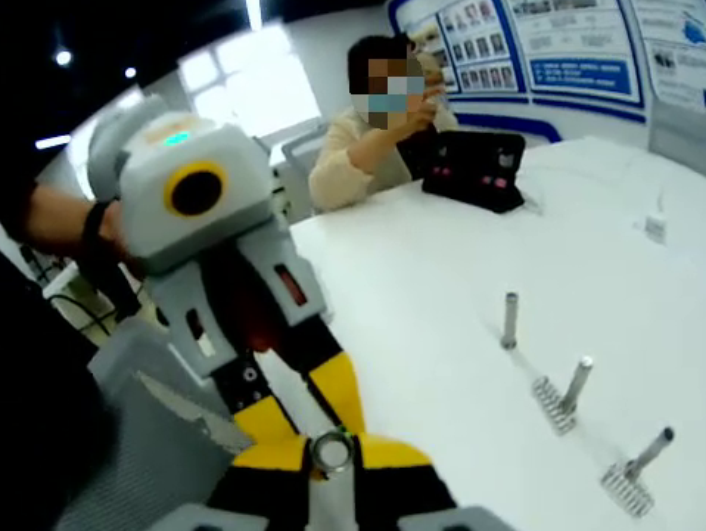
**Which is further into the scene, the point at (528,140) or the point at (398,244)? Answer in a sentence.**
The point at (528,140) is farther.

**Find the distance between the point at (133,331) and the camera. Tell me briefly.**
Roughly 221 millimeters from the viewpoint.

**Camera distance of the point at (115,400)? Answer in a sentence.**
I'd say 173 millimeters.

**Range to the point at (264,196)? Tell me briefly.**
139 millimeters from the camera.

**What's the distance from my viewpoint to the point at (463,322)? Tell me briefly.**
Depth: 305 millimeters.

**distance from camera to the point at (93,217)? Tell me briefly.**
Approximately 189 millimeters.

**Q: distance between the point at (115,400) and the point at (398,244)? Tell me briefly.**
Looks like 430 millimeters.

